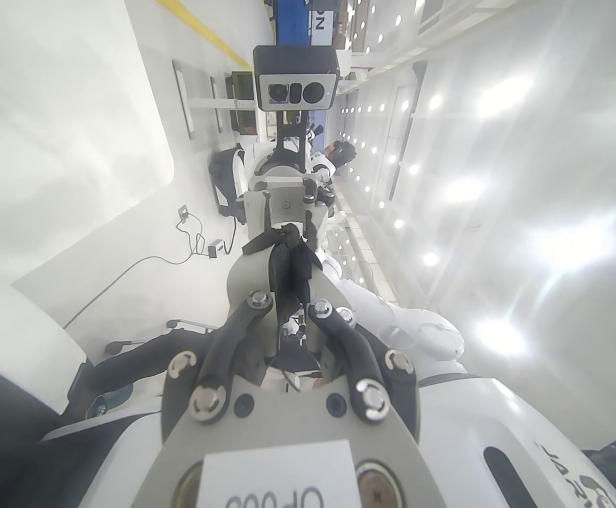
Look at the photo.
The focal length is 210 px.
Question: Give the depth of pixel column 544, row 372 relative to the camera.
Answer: Pixel column 544, row 372 sits about 250.4 cm away.

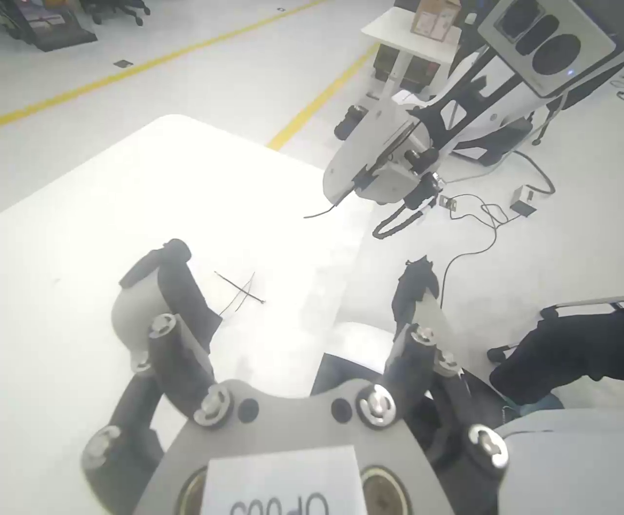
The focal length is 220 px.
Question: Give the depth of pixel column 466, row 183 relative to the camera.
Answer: Pixel column 466, row 183 sits about 174.9 cm away.

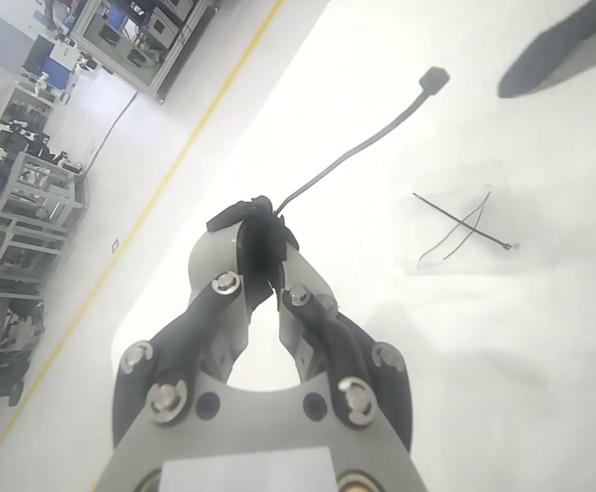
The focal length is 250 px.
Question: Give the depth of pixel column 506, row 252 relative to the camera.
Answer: Pixel column 506, row 252 sits about 26.2 cm away.

